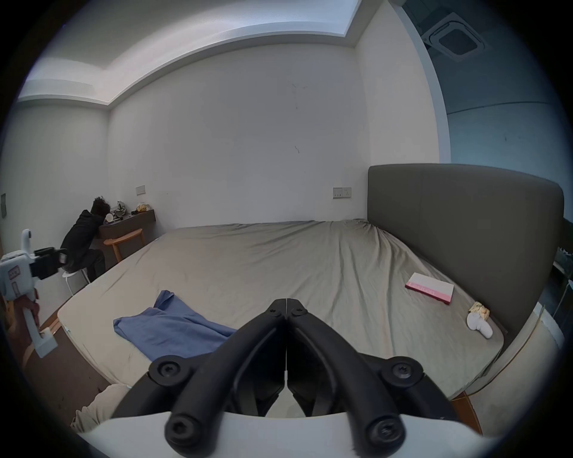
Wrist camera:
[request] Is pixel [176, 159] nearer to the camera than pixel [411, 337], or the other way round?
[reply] Pixel [411, 337].
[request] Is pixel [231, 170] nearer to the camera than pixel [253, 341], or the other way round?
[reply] Pixel [253, 341].
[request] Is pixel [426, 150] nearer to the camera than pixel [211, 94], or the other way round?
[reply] Pixel [426, 150].
